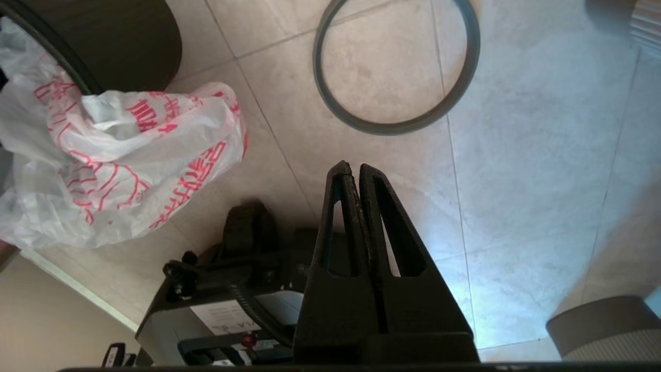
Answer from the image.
Estimate the camera's range to the spot at pixel [137, 183]. Measure in mm. Format: JSON
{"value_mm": 329}

Estimate the camera's range to the spot at pixel [235, 144]. Measure in mm. Format: JSON
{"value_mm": 420}

Estimate the camera's range to the spot at pixel [483, 80]. Measure in mm. Format: JSON
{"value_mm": 545}

Estimate the camera's range to the spot at pixel [212, 144]. Measure in mm. Format: JSON
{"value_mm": 385}

